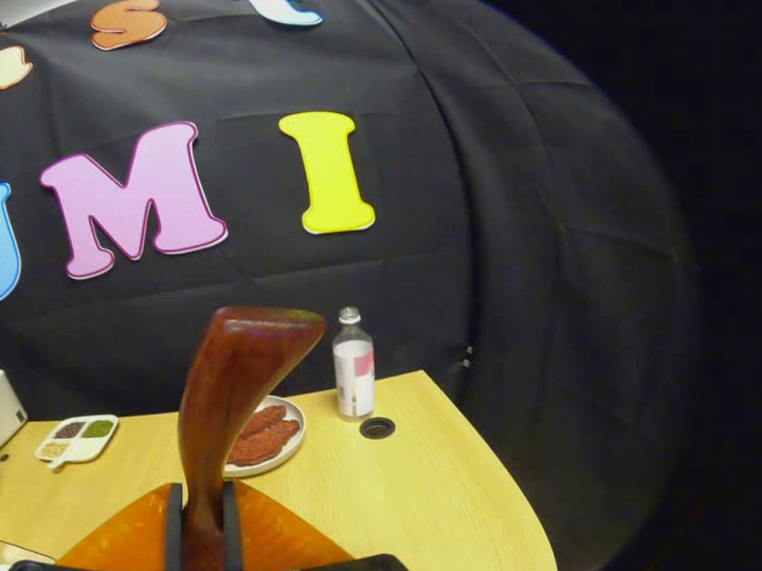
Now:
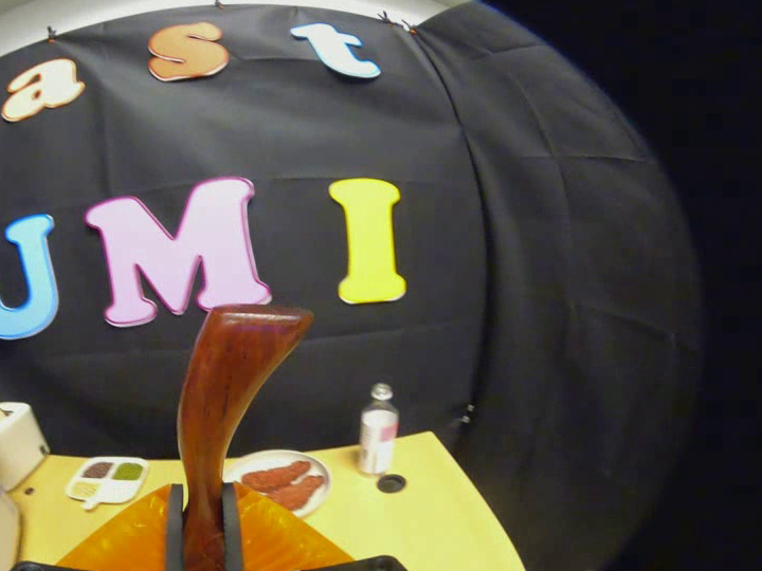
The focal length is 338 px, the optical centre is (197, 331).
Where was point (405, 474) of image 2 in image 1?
[393, 417]
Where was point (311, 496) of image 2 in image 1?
[285, 444]
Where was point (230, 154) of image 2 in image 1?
[174, 104]
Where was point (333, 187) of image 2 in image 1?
[283, 122]
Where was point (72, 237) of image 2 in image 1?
[29, 199]
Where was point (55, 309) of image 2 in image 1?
[19, 270]
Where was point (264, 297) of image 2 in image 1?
[221, 233]
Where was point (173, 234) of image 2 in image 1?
[122, 182]
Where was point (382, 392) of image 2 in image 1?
[350, 316]
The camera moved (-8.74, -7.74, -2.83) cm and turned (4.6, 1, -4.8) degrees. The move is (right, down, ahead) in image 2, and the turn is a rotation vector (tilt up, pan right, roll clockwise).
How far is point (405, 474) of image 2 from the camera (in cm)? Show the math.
Same point in image 1: (393, 417)
Lens distortion: too large to triangulate
Estimated depth ≈ 45.5 cm
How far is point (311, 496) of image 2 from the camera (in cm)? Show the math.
Same point in image 1: (285, 444)
Lens distortion: too large to triangulate
Estimated depth ≈ 46.9 cm
